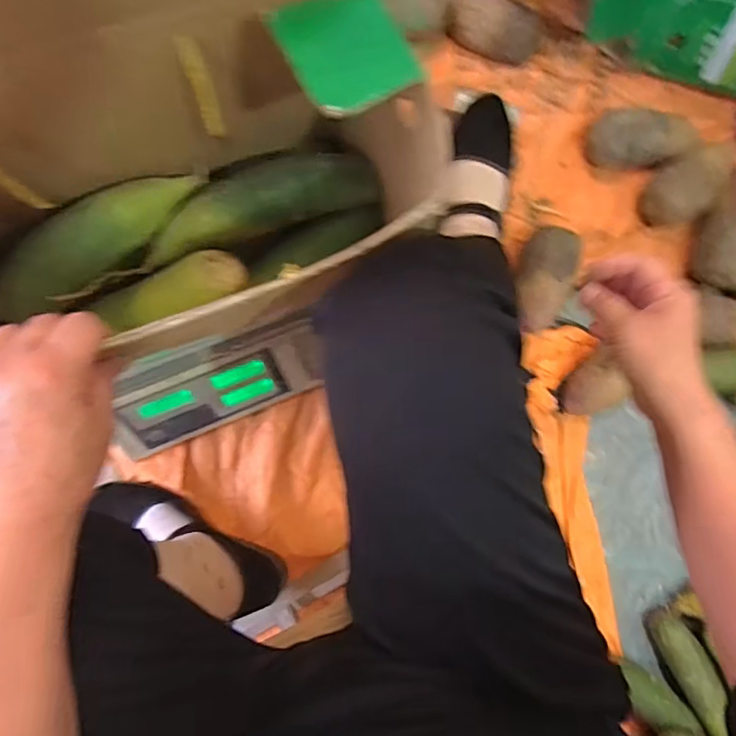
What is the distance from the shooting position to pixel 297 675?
1.138 feet

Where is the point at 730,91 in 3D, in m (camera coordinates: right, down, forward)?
(0.468, -0.355, 0.693)

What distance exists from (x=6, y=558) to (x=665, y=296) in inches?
16.82

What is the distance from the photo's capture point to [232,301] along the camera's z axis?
0.326 metres

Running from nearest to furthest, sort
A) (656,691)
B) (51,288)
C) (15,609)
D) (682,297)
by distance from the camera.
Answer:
(15,609)
(682,297)
(51,288)
(656,691)

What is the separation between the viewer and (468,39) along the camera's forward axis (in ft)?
2.265

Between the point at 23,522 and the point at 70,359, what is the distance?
0.278 ft

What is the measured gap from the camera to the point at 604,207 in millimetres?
726

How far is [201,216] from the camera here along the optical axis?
1.587 feet

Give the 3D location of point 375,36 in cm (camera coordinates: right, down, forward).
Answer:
(0.6, -19.4, 33.4)

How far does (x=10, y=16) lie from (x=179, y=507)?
47.3 cm

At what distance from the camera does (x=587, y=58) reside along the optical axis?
722mm

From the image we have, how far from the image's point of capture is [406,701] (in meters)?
0.306

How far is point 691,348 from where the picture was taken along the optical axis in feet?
1.166

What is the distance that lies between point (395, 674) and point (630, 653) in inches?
22.60

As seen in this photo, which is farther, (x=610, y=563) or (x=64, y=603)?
(x=610, y=563)

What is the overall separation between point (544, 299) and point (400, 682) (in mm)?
466

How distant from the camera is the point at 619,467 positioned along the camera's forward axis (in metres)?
0.717

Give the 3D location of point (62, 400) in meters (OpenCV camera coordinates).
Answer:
(-0.155, 0.018, 0.289)

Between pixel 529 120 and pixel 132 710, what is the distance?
0.738 meters

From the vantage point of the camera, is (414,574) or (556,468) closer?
(414,574)

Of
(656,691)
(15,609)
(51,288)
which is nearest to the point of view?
(15,609)

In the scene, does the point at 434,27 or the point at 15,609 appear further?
the point at 434,27
